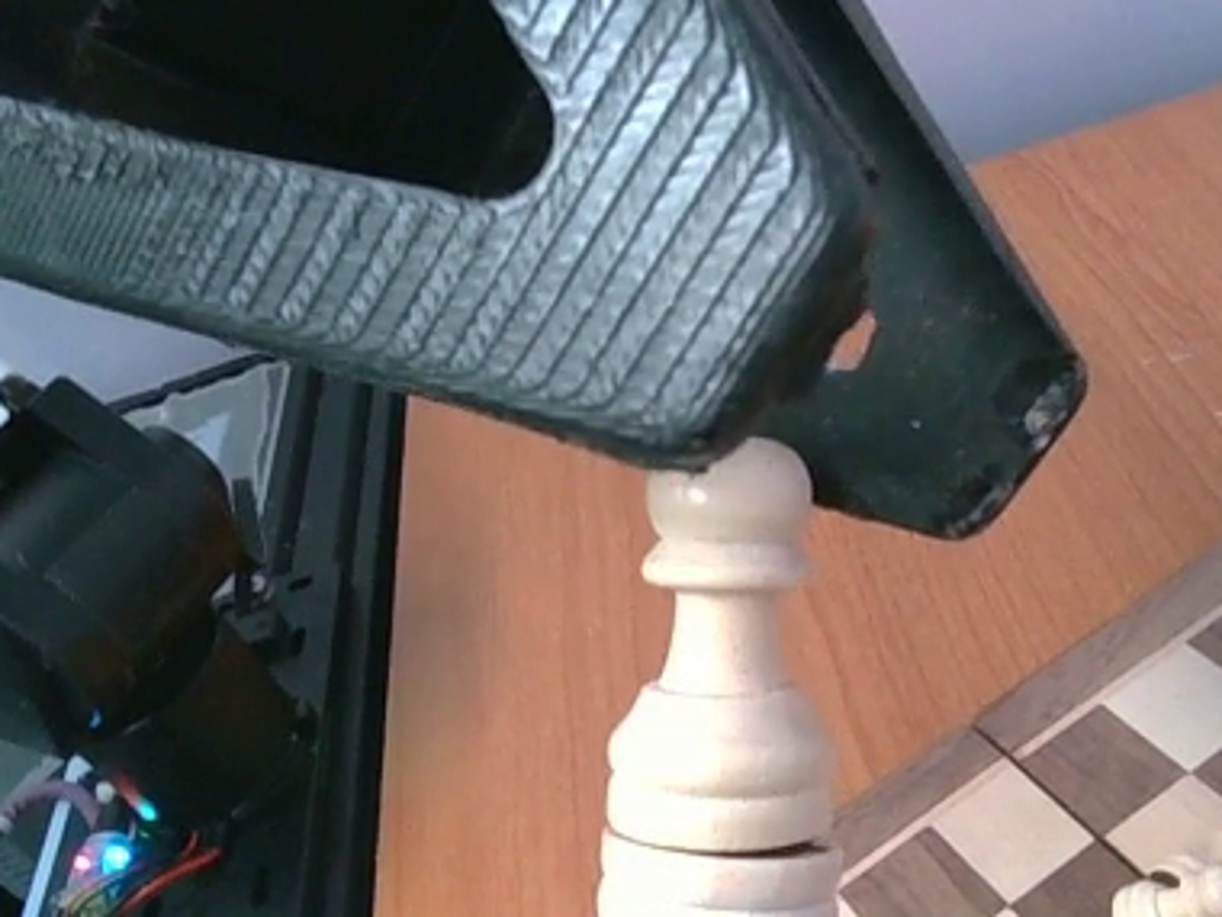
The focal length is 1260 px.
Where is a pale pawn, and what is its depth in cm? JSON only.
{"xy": [718, 863], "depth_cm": 8.3}
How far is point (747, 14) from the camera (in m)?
0.057
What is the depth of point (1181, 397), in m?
0.439
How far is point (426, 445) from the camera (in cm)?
55.7
